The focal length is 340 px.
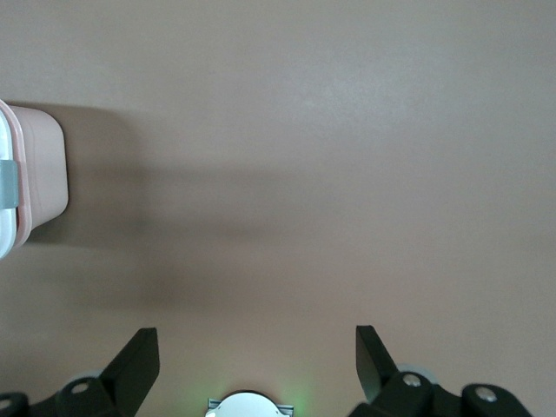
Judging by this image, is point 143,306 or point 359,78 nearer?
point 359,78

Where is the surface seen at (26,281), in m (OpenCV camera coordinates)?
(-0.517, 0.145, 0.678)

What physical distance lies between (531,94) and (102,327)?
91.0 centimetres

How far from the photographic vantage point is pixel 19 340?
0.712 m

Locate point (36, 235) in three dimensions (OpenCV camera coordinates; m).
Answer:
(-0.479, 0.051, 0.653)

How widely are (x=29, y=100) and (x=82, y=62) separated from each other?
0.121 m

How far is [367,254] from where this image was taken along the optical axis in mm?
631

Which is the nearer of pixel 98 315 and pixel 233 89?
pixel 233 89

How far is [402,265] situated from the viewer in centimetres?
63.4

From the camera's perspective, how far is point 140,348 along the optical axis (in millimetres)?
131

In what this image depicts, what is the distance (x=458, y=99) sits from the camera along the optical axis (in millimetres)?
558

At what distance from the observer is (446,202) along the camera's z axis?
601 mm

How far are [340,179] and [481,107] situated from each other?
0.262 metres

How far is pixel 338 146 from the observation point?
586 mm

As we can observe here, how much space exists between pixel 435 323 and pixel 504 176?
30.5cm

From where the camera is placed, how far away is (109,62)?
22.41 inches

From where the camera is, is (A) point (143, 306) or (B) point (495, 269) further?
(A) point (143, 306)
